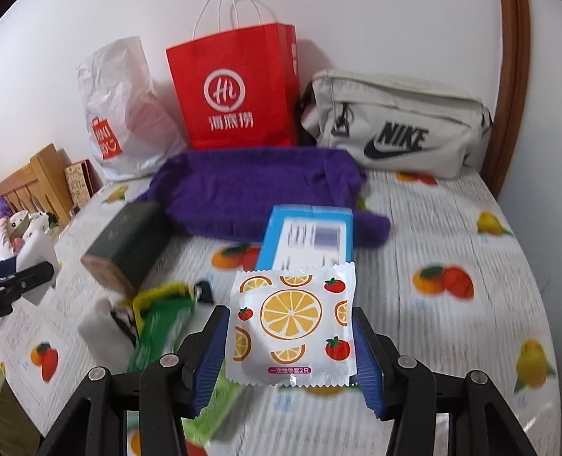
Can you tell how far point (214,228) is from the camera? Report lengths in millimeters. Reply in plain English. The distance from the camera to point (214,228) is 329 mm.
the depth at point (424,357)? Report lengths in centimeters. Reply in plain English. Point (424,357) has a depth from the camera of 18.9 cm.
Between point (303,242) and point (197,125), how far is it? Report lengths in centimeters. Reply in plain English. The segment joining point (197,125) and point (303,242) has a length of 38.9 cm.
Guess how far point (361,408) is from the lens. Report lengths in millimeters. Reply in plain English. In camera coordinates, point (361,408) has a depth of 166 mm.
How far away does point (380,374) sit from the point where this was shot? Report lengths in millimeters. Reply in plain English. The camera is separated from point (380,374) by 64 mm.
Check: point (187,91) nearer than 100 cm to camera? yes
